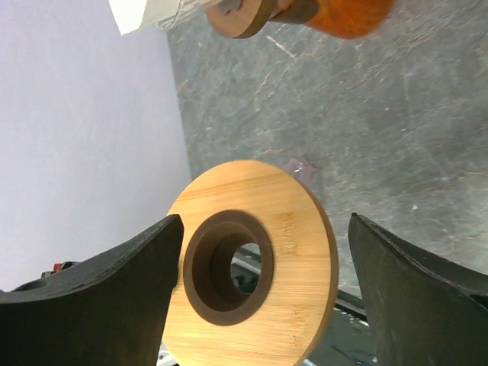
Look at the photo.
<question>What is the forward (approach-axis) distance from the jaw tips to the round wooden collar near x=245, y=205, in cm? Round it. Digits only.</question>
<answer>2</answer>
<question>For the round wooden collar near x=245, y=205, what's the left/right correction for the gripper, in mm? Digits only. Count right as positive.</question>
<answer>-11</answer>
